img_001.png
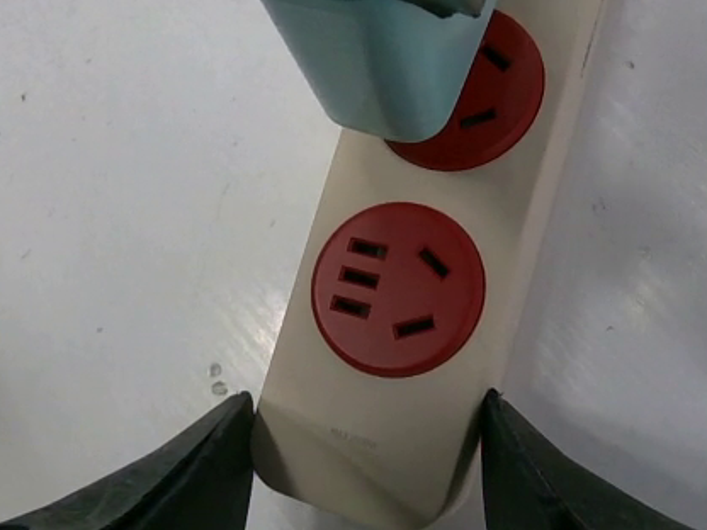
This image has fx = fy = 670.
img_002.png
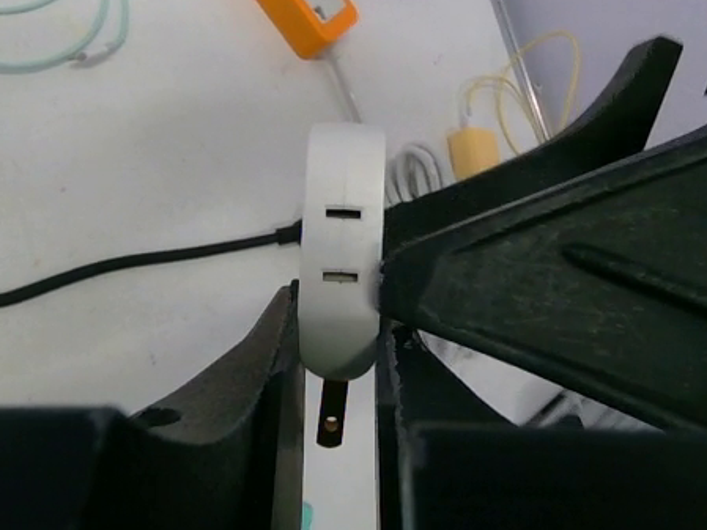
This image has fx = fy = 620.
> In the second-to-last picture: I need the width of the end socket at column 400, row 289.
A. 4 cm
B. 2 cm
A
